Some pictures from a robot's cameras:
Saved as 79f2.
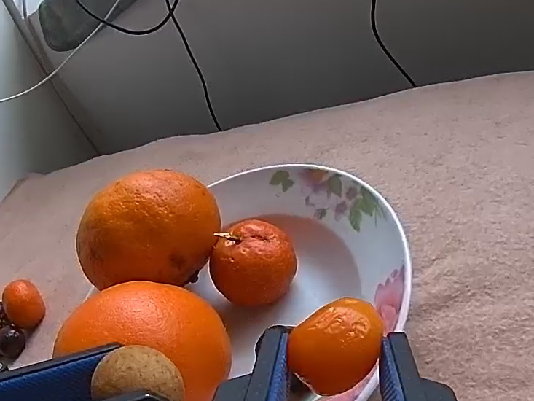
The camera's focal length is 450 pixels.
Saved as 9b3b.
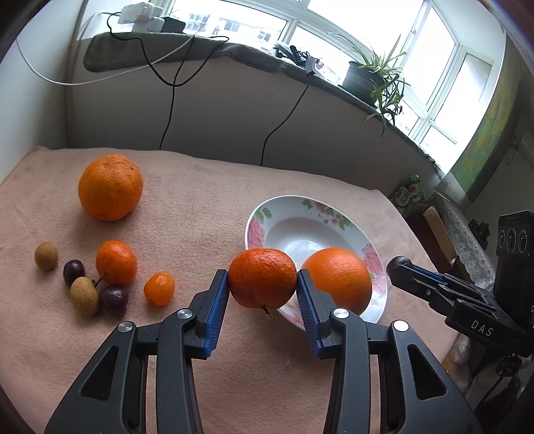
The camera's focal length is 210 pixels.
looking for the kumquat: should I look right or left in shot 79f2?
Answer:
Left
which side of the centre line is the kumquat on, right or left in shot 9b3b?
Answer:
Left
